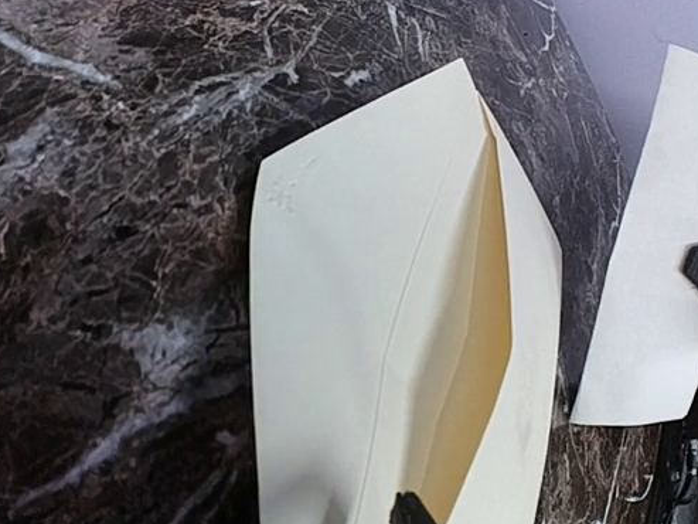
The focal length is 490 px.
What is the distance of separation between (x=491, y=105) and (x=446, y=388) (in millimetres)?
151

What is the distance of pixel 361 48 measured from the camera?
161mm

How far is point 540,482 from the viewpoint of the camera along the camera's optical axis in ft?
0.615

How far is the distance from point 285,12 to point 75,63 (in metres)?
0.073

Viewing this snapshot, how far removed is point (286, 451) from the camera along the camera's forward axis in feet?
0.342

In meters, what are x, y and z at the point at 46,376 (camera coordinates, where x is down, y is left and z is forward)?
(0.020, 0.053, 0.073)

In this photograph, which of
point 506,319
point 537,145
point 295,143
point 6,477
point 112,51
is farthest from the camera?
point 537,145

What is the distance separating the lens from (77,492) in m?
0.071

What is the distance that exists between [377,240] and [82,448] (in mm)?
96

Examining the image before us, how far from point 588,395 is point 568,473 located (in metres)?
0.042

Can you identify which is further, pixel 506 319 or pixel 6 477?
pixel 506 319

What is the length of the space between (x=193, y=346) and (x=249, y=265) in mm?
24

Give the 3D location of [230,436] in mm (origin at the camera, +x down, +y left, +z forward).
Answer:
(37, 25, 96)

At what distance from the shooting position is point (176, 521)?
0.272 feet

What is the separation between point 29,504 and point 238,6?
13.3 centimetres

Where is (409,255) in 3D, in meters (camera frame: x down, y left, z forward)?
(-0.002, -0.019, 0.151)

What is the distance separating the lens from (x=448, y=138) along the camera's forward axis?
18.6cm

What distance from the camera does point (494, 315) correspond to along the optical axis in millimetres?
182

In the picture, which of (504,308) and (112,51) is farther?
(504,308)

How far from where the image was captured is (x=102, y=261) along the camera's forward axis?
0.085 meters

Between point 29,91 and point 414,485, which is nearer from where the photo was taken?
point 29,91

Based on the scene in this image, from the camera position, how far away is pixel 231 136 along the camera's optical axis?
114mm

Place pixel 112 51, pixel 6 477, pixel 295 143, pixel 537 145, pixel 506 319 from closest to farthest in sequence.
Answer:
1. pixel 6 477
2. pixel 112 51
3. pixel 295 143
4. pixel 506 319
5. pixel 537 145
